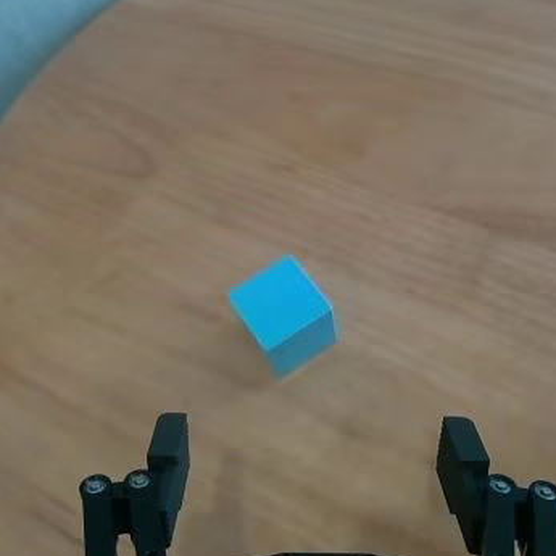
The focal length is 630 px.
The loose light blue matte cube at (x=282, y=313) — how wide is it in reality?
0.031 meters.
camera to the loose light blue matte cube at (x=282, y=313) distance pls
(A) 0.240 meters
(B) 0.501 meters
(A) 0.240 meters
